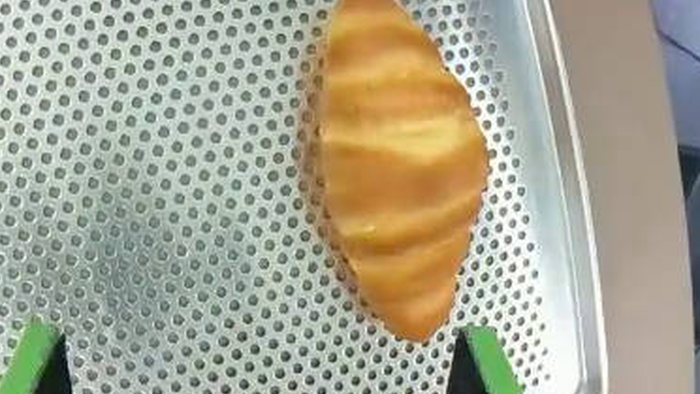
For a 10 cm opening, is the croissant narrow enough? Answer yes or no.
yes
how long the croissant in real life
13 cm
